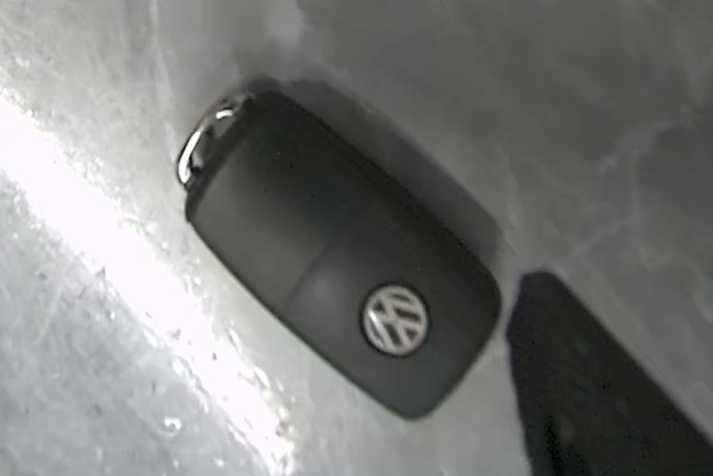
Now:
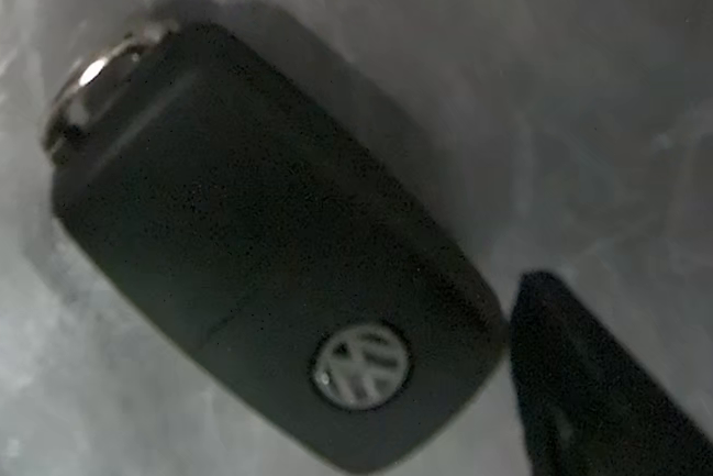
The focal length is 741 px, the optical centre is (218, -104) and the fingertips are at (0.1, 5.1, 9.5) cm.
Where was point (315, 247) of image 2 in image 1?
[352, 232]
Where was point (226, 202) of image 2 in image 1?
[293, 207]
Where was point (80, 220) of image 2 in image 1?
[202, 225]
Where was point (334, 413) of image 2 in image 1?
[381, 359]
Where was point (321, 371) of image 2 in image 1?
[367, 323]
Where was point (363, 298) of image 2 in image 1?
[389, 268]
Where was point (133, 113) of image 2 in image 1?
[228, 153]
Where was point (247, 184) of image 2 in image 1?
[305, 194]
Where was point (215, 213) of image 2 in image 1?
[286, 214]
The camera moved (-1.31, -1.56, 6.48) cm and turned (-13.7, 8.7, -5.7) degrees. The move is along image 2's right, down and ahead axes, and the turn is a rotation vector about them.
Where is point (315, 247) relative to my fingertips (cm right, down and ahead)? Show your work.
Same point in image 1: (352, 232)
Lens distortion: small
Corrected for the turn = (352, 232) rotated by (13.7, -8.7, 5.7) degrees = (210, 38)
Parallax in y = 38 - 247 = -209 px
Pixels from centre = 38 - (-104) = 142 px
Depth = (focal length × move down - pixels from centre × move ahead) / parallax = (741 × (-1.56) - 142 × 6.48) / (-209) = (-1155.96 - 920.16) / (-209) = -2076.12 / (-209) = 9.9 cm
Right of the camera ≈ 1.3 cm
Down from the camera ≈ 4.4 cm
Offset = (right, down, depth) - fingertips = (1.3, 4.4, 9.9) - (0.1, 5.1, 9.5) = (1.2, -0.7, 0.4) cm
Between the fingers? maybe
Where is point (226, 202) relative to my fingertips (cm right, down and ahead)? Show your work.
Same point in image 1: (293, 207)
Lens distortion: small
Corrected for the turn = (293, 207) rotated by (13.7, -8.7, 5.7) degrees = (158, 14)
Parallax in y = 14 - 202 = -188 px
Pixels from centre = 14 - (-104) = 118 px
Depth = (focal length × move down - pixels from centre × move ahead) / parallax = (741 × (-1.56) - 118 × 6.48) / (-188) = (-1155.96 - 764.64) / (-188) = -1920.6 / (-188) = 10.2 cm
Right of the camera ≈ 0.1 cm
Down from the camera ≈ 3.9 cm
Offset = (right, down, depth) - fingertips = (0.1, 3.9, 10.2) - (0.1, 5.1, 9.5) = (0.0, -1.2, 0.7) cm
Between the fingers? maybe
